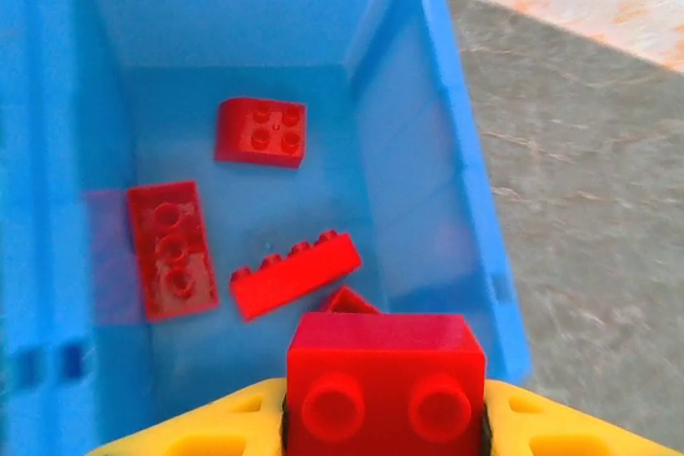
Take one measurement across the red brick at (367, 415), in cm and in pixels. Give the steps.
Physical size ≈ 3.1 cm
Endpoints: (285, 415), (484, 415)
Apparent size = 484 - 285 = 199 px
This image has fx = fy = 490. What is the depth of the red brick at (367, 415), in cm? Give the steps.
Depth = focal length * physical size / apparent size = 490 * 3.1 / 199 = 7.6 cm
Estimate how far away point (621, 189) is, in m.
0.360
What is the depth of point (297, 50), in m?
0.281
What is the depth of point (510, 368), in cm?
17.7
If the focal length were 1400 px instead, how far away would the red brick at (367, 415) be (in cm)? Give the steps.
Depth = focal length * physical size / apparent size = 1400 * 3.1 / 199 = 21.8 cm
